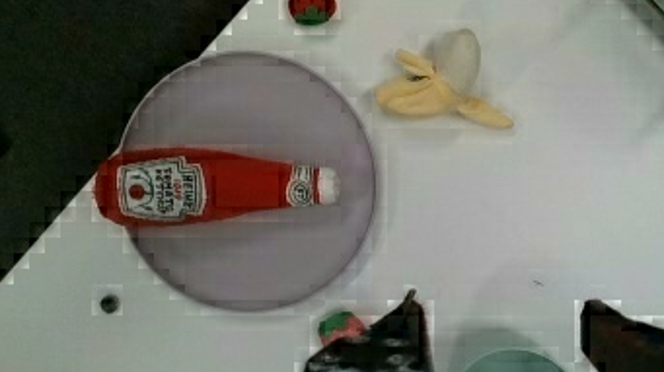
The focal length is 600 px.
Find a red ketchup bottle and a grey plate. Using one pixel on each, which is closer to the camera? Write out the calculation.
Red ketchup bottle: at (201, 187), depth: about 52.7 cm
Grey plate: at (250, 260), depth: about 58.8 cm
Depths: 52.7 < 58.8
Answer: red ketchup bottle
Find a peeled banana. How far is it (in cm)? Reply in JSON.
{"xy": [444, 84], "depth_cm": 57.8}
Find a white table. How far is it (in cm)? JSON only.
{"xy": [569, 213], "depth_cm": 60.8}
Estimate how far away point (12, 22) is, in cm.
137.3
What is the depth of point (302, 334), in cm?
59.9
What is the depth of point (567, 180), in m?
0.608
